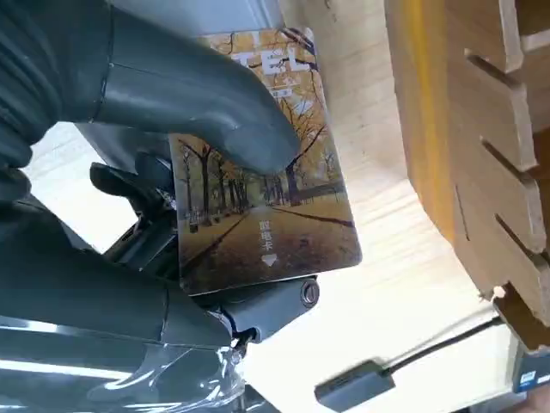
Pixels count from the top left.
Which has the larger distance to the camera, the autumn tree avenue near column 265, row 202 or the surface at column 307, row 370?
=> The surface at column 307, row 370.
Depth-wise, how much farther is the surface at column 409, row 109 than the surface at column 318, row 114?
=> Roughly 45mm.
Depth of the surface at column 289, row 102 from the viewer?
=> Roughly 130mm.
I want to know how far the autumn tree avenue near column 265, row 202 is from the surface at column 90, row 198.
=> Roughly 119mm.
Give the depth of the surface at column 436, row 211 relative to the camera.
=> Roughly 182mm.
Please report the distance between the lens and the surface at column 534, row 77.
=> Roughly 132mm.
